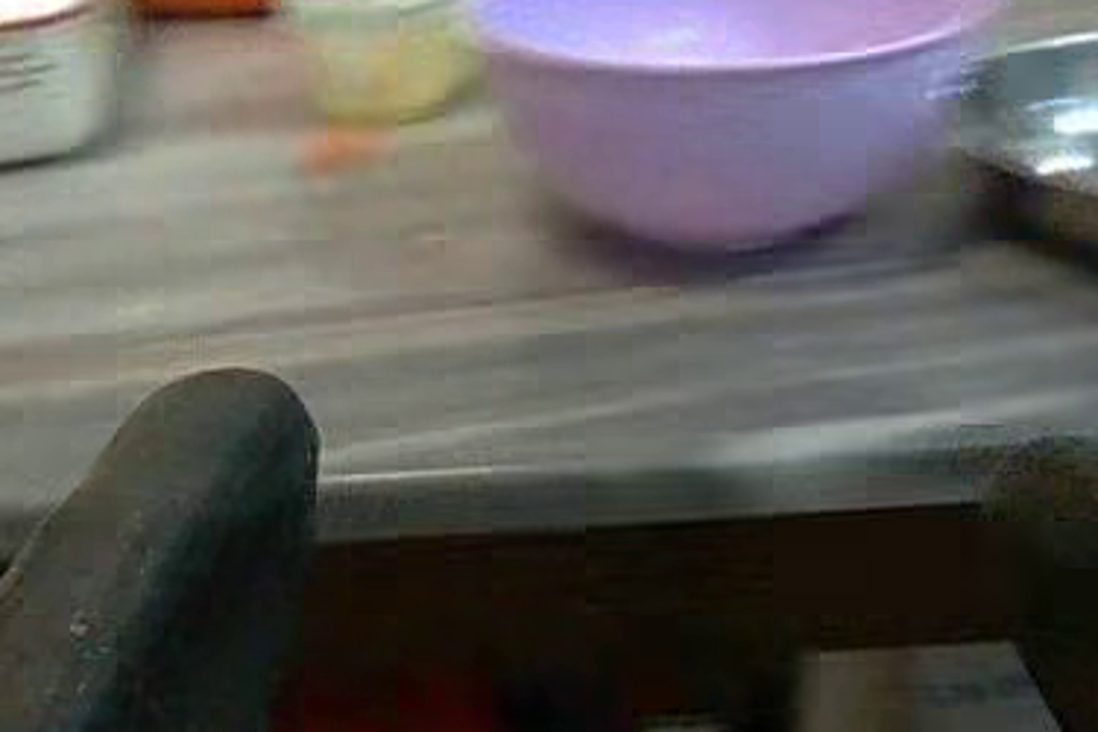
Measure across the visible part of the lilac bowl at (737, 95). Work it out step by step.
True size ≈ 11.9 cm
Edge pixels: (506, 106), (959, 86)
Apparent size = √((959 - 506)² + (106 - 86)²) = 453 px
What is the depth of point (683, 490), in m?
0.25
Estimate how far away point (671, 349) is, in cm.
29.4
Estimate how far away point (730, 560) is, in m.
0.26
